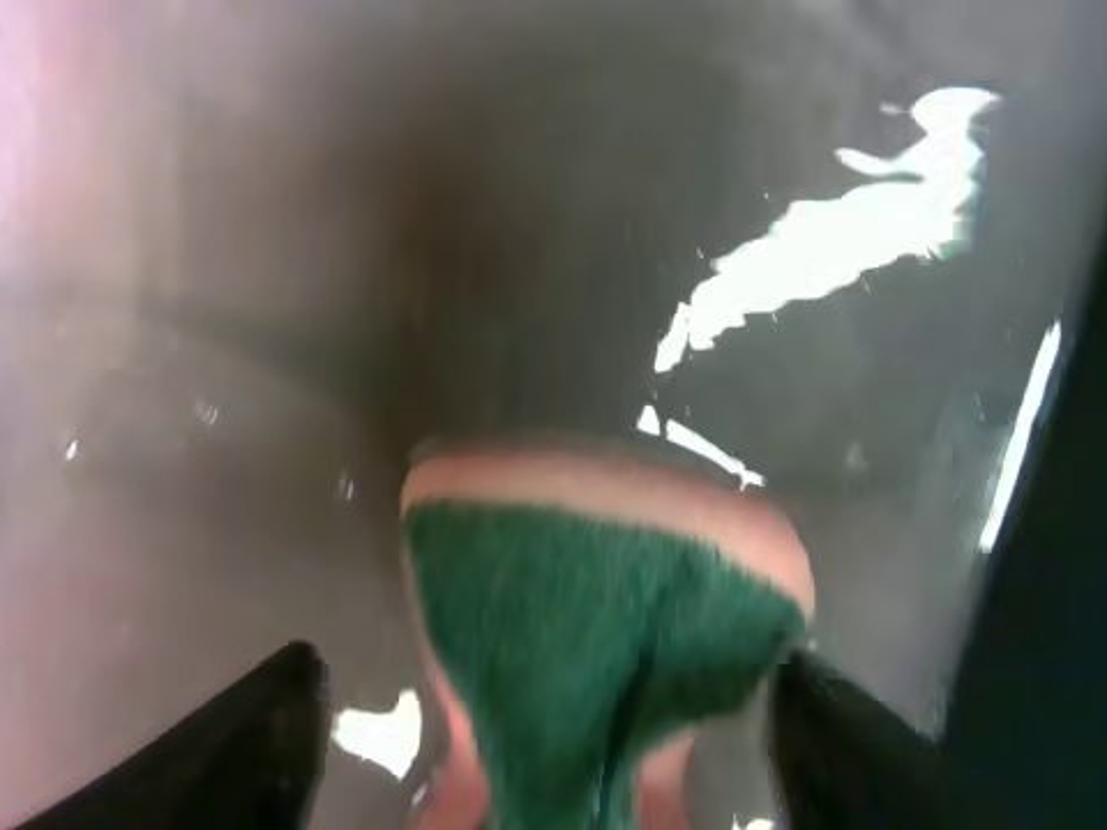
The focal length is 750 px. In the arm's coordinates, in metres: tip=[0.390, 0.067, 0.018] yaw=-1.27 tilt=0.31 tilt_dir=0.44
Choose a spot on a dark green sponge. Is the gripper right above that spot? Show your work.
Dark green sponge: at (610, 637)
Spot straight below the gripper: (541, 682)
Offset right in the image: about 0.008 m
Offset up in the image: about 0.010 m
Image right, in the arm's axes = (cos(yaw), sin(yaw)) = (cos(-1.27), sin(-1.27)) = (0.296, -0.955)
Image up, in the arm's axes = (-sin(yaw), cos(yaw)) = (0.955, 0.296)
Move = offset right * image right + offset up * image up = 0.008 * (0.296, -0.955) + 0.010 * (0.955, 0.296) = (0.012, -0.005) m
Target = tip + move = (0.390, 0.067) + (0.012, -0.005) = (0.402, 0.062) m
Distance to move = sqrt(0.012^2 + (-0.005)^2) = 0.013 m
Lined up (within 0.02 m)? 0.013 < 0.02, so yes
